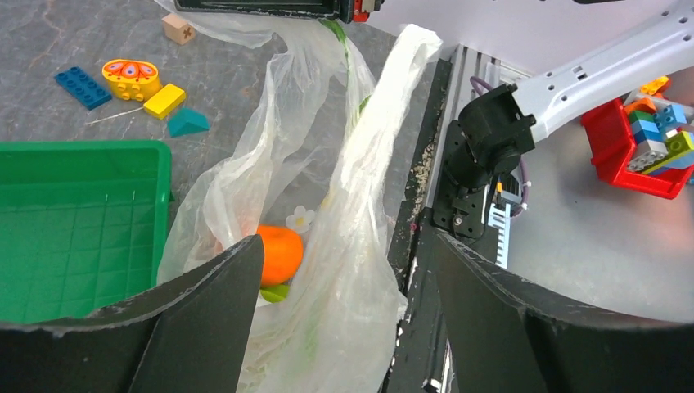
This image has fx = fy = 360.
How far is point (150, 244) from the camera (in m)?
0.386
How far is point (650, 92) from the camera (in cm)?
58.1
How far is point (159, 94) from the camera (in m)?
0.465
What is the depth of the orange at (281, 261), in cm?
37.9
